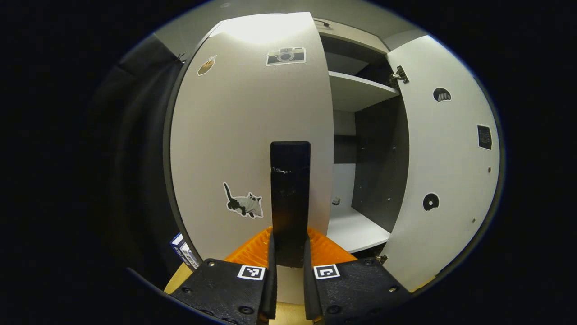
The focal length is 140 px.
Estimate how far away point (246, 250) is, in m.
0.089
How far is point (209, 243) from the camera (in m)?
0.155
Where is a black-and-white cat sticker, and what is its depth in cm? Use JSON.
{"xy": [243, 204], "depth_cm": 14.8}
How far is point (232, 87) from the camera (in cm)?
13.6
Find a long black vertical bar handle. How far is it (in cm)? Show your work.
Location: (289, 151)
Opposite edges: (271, 204), (308, 204)
Apparent span = 308 - 271 = 37 px
Real span ≈ 2.8 cm
Depth = focal length * real span / apparent span = 140 * 2.8 / 37 = 10.6 cm
